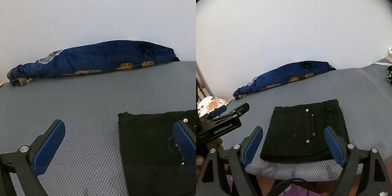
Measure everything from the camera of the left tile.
[INFO] the blue blanket at pixel [96, 62] est. width: 12.2cm.
